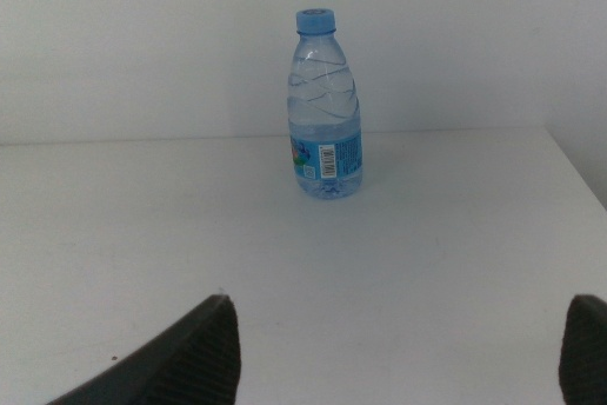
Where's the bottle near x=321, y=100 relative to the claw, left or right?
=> Left.
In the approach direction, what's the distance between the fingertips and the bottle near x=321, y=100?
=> 0.360 m.
